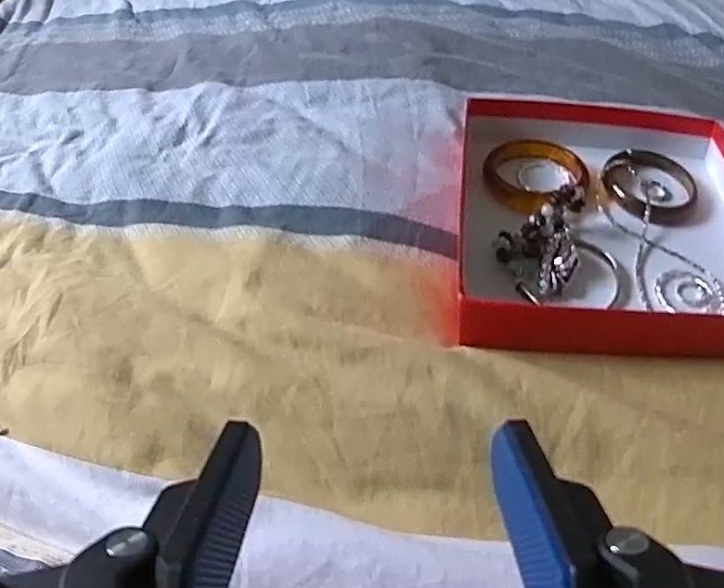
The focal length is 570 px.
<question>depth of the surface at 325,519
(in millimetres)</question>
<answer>about 227 mm</answer>
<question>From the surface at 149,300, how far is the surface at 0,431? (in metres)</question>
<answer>about 0.119 m</answer>
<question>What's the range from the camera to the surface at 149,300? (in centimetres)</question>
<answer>about 31.8 cm</answer>
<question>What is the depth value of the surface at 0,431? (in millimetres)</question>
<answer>about 263 mm</answer>
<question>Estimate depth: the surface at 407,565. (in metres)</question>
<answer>about 0.208 m</answer>
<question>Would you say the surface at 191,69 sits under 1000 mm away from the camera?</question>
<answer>yes</answer>
